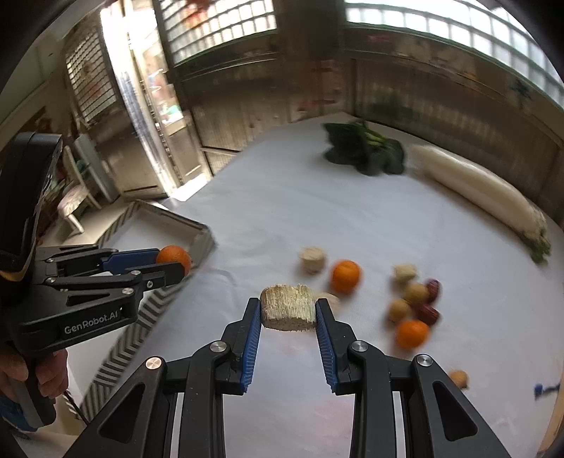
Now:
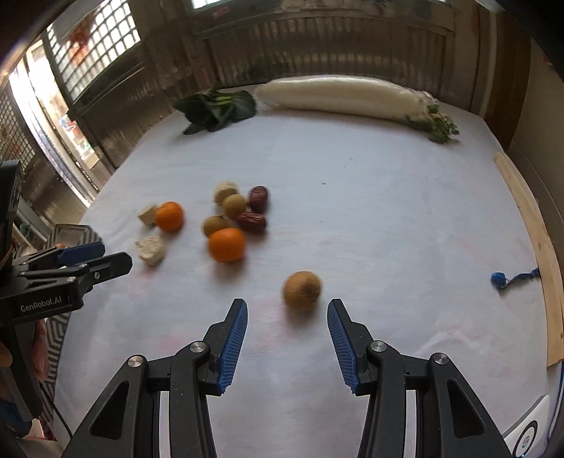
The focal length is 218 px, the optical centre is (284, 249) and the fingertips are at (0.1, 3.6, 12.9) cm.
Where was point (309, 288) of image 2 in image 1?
[462, 384]
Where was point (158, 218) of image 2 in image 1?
[338, 277]
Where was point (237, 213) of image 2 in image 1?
[418, 303]
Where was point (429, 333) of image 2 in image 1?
[497, 417]
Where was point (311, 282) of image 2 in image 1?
[464, 381]
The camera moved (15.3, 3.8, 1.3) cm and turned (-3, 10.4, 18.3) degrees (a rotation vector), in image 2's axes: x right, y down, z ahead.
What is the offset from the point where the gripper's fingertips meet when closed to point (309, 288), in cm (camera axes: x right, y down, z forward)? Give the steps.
In image 1: (462, 384)
Lens distortion: too large to triangulate
Depth: about 13.7 cm
Right of the camera = (x - centre x) * depth / focal length = (309 - 284) * 13.7 / 218 = 1.6 cm
Down from the camera = (y - centre y) * depth / focal length = (288 - 249) * 13.7 / 218 = 2.5 cm
From the fingertips = (right, down, depth) - fingertips = (1.6, 2.5, 13.7) - (0.1, 3.6, 12.9) = (1.5, -1.1, 0.8) cm
Between the fingers? maybe
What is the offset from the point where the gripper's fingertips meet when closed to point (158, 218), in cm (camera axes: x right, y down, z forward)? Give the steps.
In image 1: (338, 277)
Lens distortion: too large to triangulate
Depth: about 20.1 cm
Right of the camera: about -13.3 cm
Down from the camera: about -3.3 cm
From the fingertips = (right, down, depth) - fingertips = (-13.3, -3.3, 20.1) - (0.1, 3.6, 12.9) = (-13.4, -6.9, 7.2) cm
Between the fingers? no
